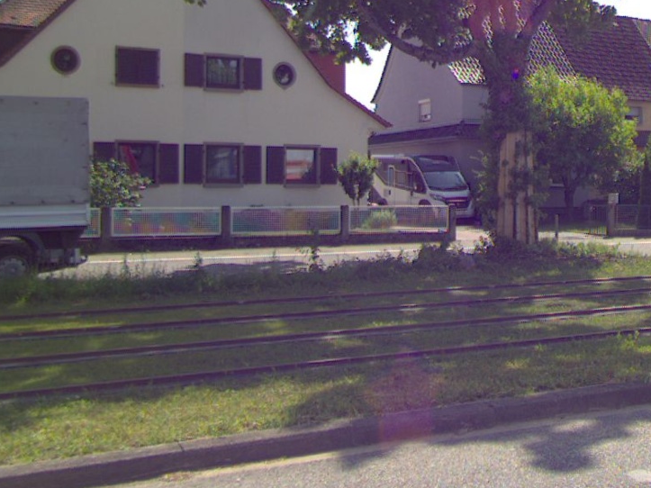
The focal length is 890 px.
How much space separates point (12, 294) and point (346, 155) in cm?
1789

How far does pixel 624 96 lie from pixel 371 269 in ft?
97.1

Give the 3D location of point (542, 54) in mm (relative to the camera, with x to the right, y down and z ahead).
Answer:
(10061, -8444, 39873)

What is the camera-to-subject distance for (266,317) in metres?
10.5

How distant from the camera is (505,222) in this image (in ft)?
57.4

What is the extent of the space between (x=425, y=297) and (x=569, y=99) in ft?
77.2

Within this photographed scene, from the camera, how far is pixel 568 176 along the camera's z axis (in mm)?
33898

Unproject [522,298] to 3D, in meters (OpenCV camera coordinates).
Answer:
(2.62, 0.70, 11.60)

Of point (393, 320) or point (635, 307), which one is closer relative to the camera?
point (393, 320)

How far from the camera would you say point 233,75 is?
29471mm

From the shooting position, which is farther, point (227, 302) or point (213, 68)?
point (213, 68)

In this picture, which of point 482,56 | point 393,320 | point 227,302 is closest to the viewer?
point 393,320

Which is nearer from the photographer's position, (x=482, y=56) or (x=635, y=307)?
(x=635, y=307)

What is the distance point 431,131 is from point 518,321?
2857cm

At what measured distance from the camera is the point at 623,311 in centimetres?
1025

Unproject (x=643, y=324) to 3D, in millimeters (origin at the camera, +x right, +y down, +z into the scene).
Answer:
(3416, 853, 9206)

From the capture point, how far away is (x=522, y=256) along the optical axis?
1575 cm

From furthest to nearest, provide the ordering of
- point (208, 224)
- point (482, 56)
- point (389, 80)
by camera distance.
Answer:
point (389, 80) → point (208, 224) → point (482, 56)

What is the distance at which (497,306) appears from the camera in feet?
35.6

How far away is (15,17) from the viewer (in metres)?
28.5

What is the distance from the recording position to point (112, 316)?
1078 cm

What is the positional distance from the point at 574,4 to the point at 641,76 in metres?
25.0

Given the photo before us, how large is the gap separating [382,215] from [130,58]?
903cm
